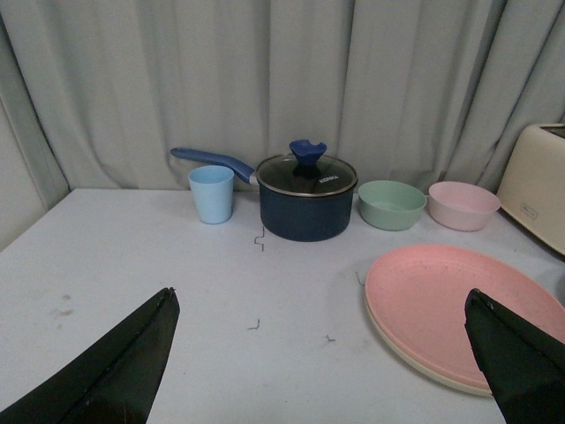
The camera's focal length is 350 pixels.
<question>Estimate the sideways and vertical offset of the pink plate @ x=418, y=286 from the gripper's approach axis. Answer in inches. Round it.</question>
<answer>7 inches right, then 10 inches down</answer>
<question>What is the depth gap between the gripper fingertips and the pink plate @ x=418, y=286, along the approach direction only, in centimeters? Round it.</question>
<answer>around 29 centimeters</answer>
